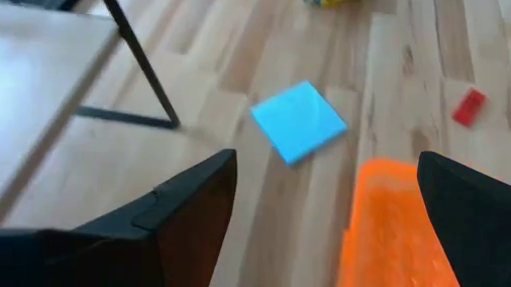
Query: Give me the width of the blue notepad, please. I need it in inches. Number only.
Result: 2.9
